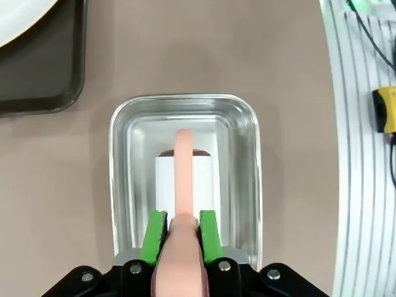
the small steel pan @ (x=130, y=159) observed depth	29.6 cm.
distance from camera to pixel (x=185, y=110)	29.5 cm.
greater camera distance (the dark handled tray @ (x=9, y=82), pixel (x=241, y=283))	The dark handled tray @ (x=9, y=82).
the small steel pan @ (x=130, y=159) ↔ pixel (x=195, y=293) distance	20.9 cm.
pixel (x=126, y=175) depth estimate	29.2 cm.
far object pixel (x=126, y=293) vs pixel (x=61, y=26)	Pixel (x=61, y=26).
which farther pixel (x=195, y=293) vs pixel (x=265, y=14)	Pixel (x=265, y=14).
